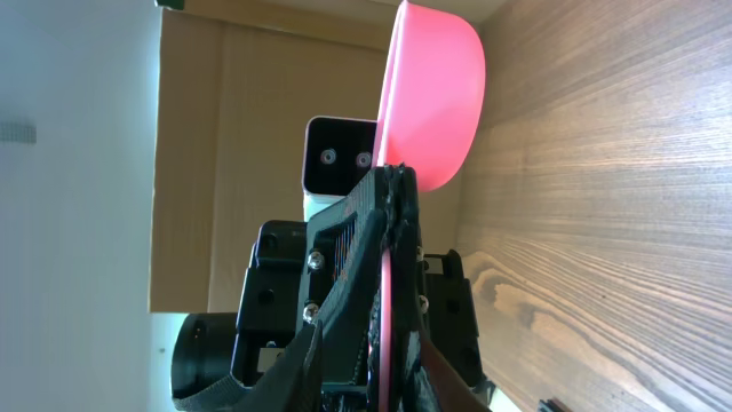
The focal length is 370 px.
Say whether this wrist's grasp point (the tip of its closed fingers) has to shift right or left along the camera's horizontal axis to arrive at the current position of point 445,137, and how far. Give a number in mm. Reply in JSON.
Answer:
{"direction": "right", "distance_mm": 27}

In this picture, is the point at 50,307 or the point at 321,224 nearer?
the point at 321,224

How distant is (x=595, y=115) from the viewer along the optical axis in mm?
528

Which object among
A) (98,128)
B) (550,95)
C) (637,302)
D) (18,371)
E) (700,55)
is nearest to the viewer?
(700,55)

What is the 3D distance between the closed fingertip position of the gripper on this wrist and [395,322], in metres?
0.010

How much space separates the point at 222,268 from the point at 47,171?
1.735m

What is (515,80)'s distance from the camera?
744 millimetres

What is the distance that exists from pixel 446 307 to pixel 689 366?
38.7cm

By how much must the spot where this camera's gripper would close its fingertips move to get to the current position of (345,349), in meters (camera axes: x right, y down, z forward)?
(-0.005, 0.010, 0.021)

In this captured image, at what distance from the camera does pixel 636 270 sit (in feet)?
1.461

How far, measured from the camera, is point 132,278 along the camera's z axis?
209.2 cm

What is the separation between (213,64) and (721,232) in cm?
91.3

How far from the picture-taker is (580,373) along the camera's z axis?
514 mm

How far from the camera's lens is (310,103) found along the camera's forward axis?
0.877m

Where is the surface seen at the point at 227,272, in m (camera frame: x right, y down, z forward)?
(-0.327, 0.163, 0.895)

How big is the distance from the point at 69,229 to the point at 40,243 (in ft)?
0.544

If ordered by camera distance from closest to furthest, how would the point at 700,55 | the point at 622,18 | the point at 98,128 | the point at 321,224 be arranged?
the point at 321,224
the point at 700,55
the point at 622,18
the point at 98,128

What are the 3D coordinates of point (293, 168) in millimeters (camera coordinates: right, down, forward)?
(-165, -87, 888)

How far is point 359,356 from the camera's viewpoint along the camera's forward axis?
11.9 centimetres

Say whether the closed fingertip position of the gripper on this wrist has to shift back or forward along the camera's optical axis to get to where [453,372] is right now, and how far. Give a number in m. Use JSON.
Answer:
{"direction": "back", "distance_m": 0.027}

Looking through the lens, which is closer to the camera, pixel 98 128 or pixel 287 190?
pixel 287 190

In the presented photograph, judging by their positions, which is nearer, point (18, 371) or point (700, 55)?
point (700, 55)

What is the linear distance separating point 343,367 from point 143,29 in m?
2.333

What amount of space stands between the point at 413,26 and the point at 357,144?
8.1 centimetres

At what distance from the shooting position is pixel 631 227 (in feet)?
1.494

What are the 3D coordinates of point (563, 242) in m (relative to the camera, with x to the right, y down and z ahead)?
(0.311, 0.057, 0.571)

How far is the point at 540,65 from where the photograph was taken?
66.4cm
